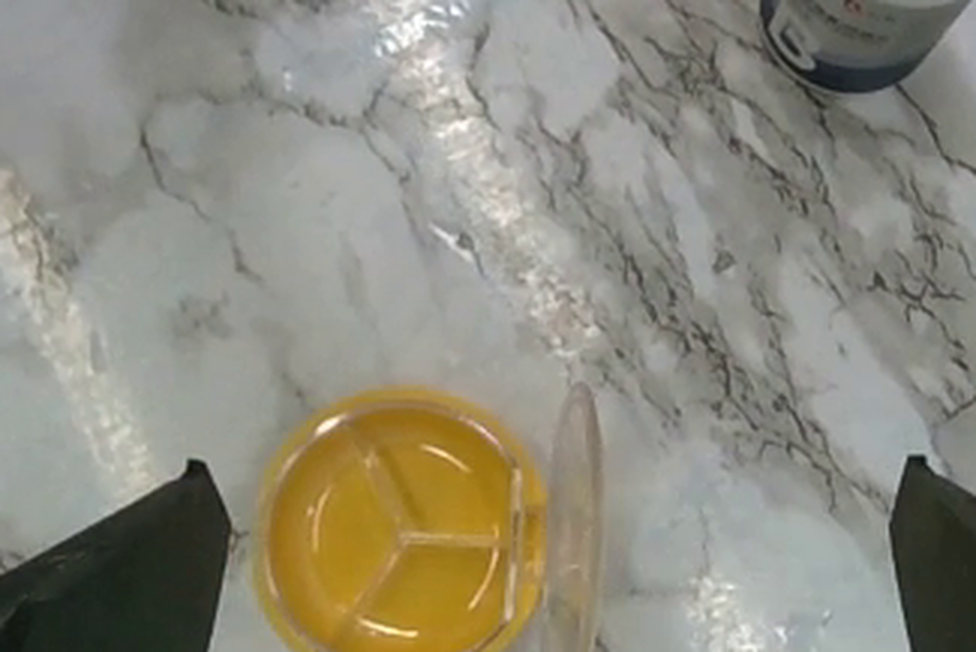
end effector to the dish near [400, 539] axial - 7.9 cm
